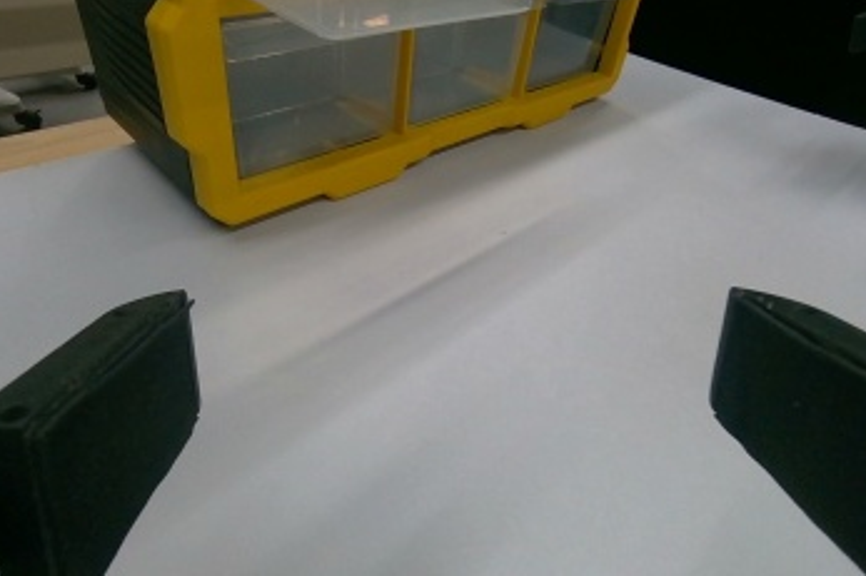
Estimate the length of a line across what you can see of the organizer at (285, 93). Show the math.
Physical span: about 36.2 cm
Edges: (106, 100), (585, 100)
Apparent span = 585 - 106 = 479 px
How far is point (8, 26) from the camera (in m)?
1.036
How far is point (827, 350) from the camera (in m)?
0.072
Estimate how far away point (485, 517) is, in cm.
18.1
